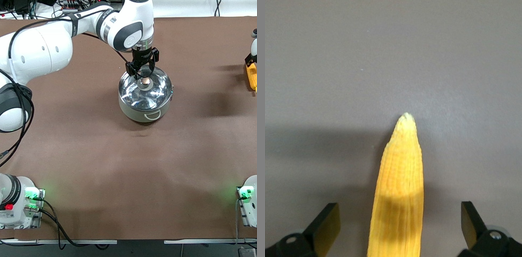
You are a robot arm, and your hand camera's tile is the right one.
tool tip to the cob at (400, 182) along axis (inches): 0.5
